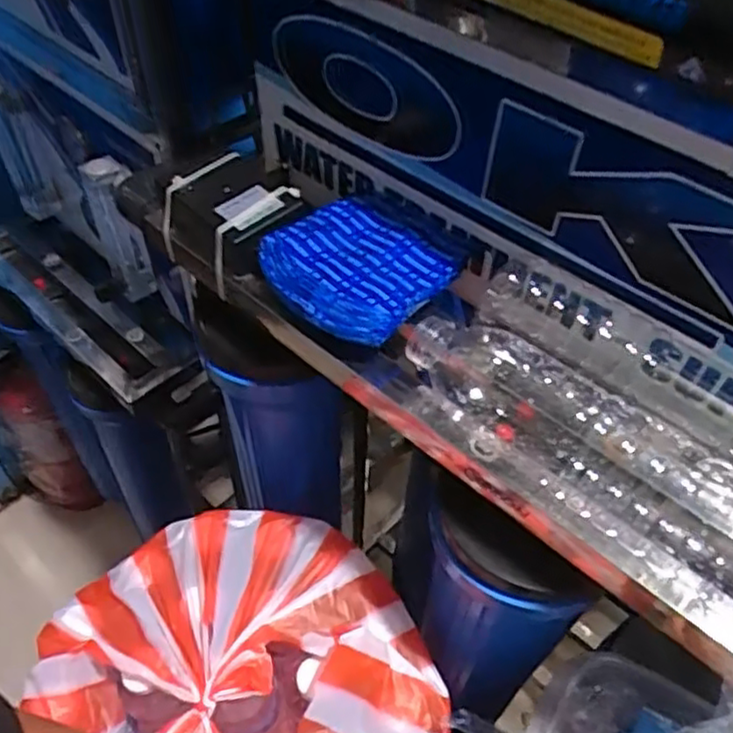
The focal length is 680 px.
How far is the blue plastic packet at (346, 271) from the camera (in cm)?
44.2
